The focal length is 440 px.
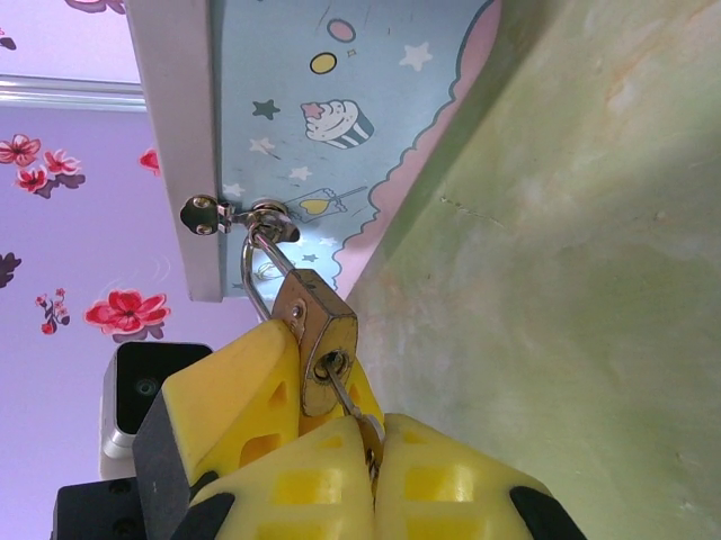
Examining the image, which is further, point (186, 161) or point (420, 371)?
point (420, 371)

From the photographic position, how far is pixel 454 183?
152 mm

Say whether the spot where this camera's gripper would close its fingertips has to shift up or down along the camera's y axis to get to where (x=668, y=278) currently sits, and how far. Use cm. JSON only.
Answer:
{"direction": "up", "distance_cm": 3.5}

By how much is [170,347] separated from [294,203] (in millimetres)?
92

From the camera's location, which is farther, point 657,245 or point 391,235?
point 391,235

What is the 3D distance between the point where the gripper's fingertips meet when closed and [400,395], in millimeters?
122

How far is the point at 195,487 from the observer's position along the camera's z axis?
0.306ft

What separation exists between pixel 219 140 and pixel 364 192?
0.049 metres

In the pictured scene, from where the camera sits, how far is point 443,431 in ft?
0.565

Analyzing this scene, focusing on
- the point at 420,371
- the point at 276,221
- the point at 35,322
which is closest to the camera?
the point at 276,221

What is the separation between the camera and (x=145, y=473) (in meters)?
0.121

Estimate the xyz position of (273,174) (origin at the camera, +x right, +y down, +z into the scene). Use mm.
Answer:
(-27, -29, 133)

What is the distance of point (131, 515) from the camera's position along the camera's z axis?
0.132m

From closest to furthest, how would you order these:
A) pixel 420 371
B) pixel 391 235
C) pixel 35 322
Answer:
pixel 420 371 → pixel 391 235 → pixel 35 322

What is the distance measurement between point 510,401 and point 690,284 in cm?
6.5

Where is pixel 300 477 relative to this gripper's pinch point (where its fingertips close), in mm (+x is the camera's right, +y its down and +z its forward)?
(-12, -2, -21)

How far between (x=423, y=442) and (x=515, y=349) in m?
0.059

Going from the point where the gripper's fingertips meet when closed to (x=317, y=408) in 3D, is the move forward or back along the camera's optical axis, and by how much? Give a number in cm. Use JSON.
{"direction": "forward", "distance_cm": 1.8}

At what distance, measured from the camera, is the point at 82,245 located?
2.264 ft

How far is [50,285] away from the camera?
66.2 centimetres

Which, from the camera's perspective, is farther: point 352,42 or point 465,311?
point 465,311

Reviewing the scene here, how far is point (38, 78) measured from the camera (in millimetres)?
719

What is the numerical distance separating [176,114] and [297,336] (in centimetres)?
6.3

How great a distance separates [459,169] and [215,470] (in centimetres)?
11.5

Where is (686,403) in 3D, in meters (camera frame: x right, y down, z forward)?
(0.059, 0.024, 0.080)

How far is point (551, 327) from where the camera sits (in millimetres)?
112

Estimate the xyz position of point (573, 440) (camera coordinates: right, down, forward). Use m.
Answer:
(0.051, 0.042, 0.106)
